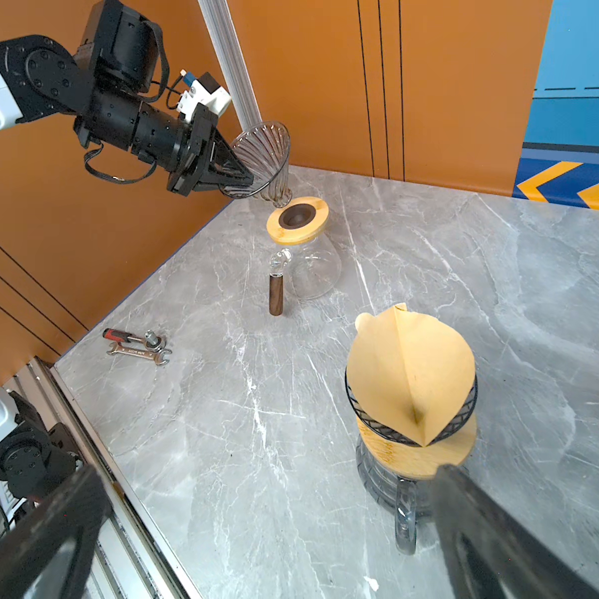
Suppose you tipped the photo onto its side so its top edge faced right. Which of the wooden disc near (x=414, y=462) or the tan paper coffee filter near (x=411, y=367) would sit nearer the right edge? The tan paper coffee filter
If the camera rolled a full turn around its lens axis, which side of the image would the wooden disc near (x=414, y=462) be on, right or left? Right
